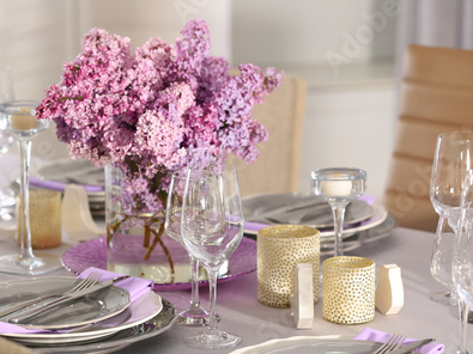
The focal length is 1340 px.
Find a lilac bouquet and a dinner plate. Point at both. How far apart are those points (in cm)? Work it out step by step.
Lilac bouquet: at (157, 109), depth: about 184.4 cm
Dinner plate: at (86, 331), depth: about 167.7 cm
Offset in the image plane: about 30.1 cm
Depth offset = 184.4 - 167.7 = 16.7 cm
Straight-line distance = sqrt(offset in the image plane^2 + depth offset^2) = sqrt(30.1^2 + 16.7^2) = 34.4 cm
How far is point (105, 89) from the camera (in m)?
1.845
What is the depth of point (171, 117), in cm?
183.4
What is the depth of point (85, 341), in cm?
168.5
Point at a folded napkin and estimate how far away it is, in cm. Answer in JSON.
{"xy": [364, 335], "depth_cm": 166.9}
